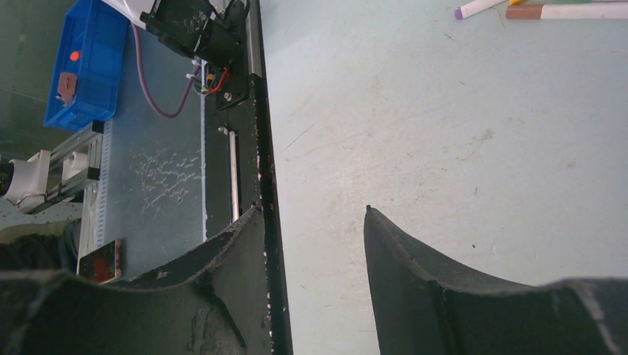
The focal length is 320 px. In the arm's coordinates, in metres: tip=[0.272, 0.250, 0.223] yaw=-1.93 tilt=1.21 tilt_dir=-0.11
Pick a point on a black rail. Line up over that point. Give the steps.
Black rail: at (260, 111)
Spot straight below the gripper: (426, 236)
Error right in the picture ≈ -0.240 m
Error up in the picture ≈ 0.201 m
Picture right, in the arm's axes = (cos(yaw), sin(yaw)) = (cos(-1.93), sin(-1.93)) = (-0.352, -0.936)
Picture up, in the arm's axes = (-sin(yaw), cos(yaw)) = (0.936, -0.352)
Move = error right × picture right + error up × picture up = -0.240 × (-0.352, -0.936) + 0.201 × (0.936, -0.352) = (0.273, 0.154) m
New position = tip + move = (0.272, 0.250) + (0.273, 0.154) = (0.545, 0.404) m
Length of the move = √(0.273² + 0.154²) = 0.313 m
Lined up to begin with (within 0.02 m)? 0.313 ≥ 0.02, so no
